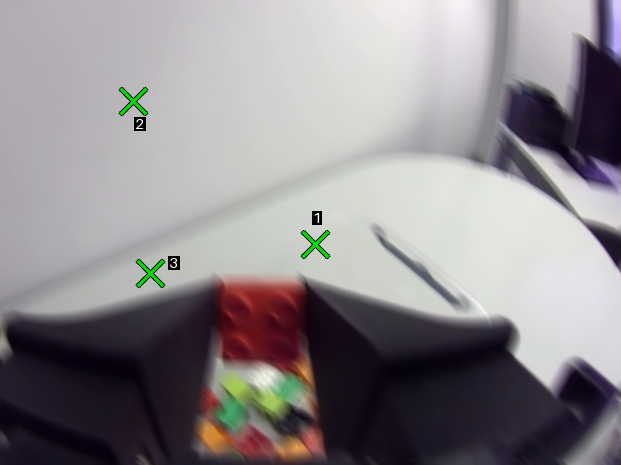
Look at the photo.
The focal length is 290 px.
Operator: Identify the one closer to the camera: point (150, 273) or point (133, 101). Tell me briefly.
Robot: Point (133, 101) sits closer.
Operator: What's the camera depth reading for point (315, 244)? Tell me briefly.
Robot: Roughly 28.7 cm from the viewpoint.
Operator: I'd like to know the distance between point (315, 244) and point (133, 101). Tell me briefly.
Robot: Roughly 34.0 cm in a straight line.
